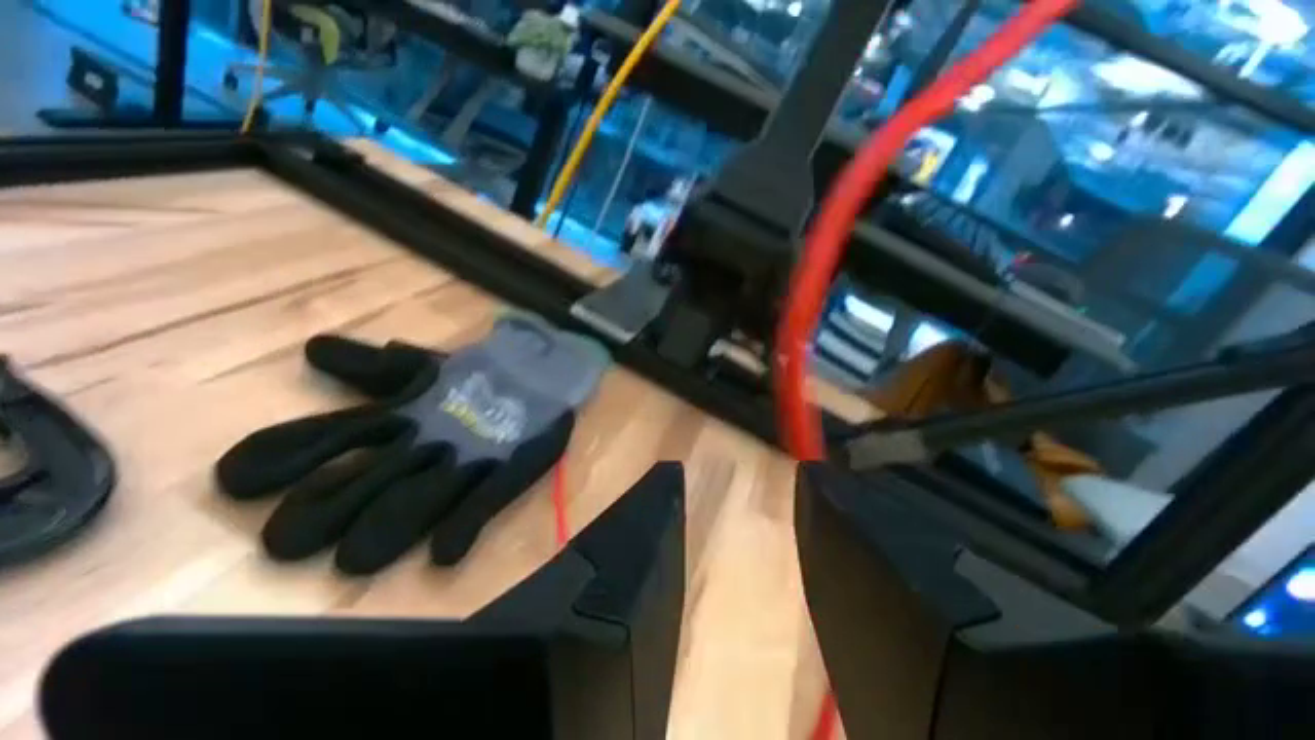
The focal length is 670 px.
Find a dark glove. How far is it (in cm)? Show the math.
Position in the image: (399, 469)
Edge pixels: (216, 467), (569, 432)
Size in pixels = sqrt((569 - 216)^2 + (467 - 432)^2) = 355 px
Real size ≈ 16.5 cm
Distance = focal length * real size / size in pixels = 670 * 16.5 / 355 = 31.1 cm
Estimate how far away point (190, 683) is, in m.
0.04
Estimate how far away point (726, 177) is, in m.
0.44
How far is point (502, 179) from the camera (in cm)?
261.9
